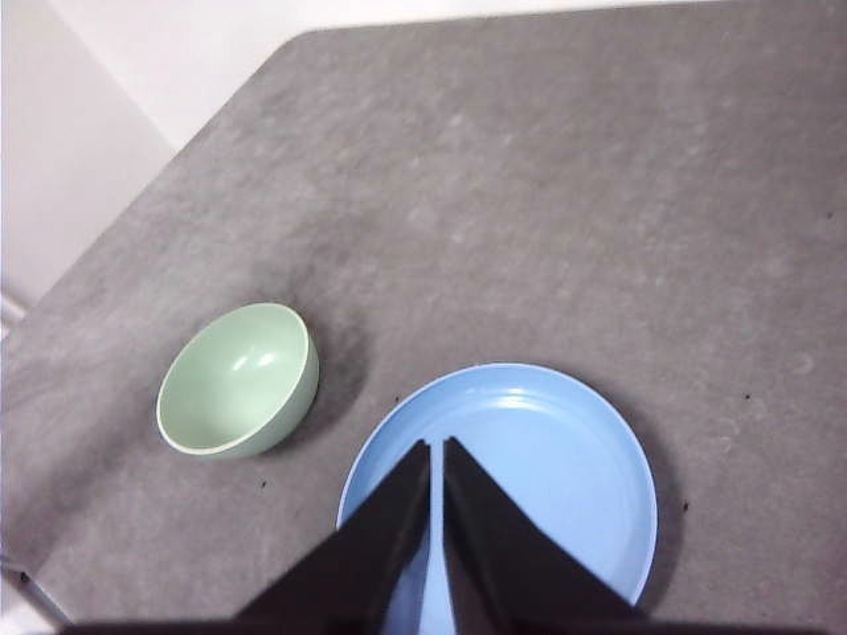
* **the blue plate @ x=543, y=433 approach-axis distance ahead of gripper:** 24.4 cm.
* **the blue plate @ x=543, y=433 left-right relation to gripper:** Right.
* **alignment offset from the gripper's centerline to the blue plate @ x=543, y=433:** Right: 7.4 cm and down: 14.9 cm.
